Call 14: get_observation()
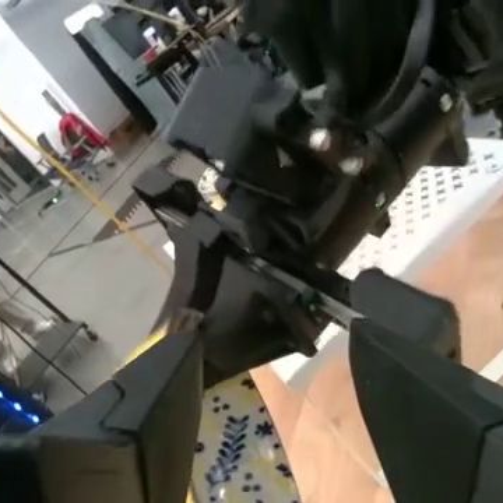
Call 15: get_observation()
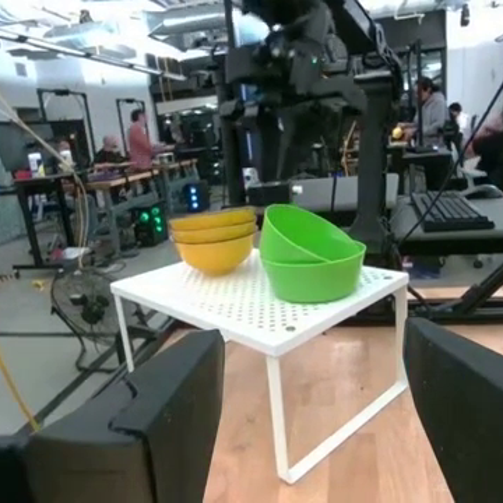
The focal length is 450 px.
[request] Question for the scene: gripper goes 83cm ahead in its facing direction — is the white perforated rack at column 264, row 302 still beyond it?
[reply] Nope
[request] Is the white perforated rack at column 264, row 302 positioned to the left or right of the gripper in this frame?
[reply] Left, no doubt.
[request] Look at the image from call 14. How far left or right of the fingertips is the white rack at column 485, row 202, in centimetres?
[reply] 15.7cm right, approximately.
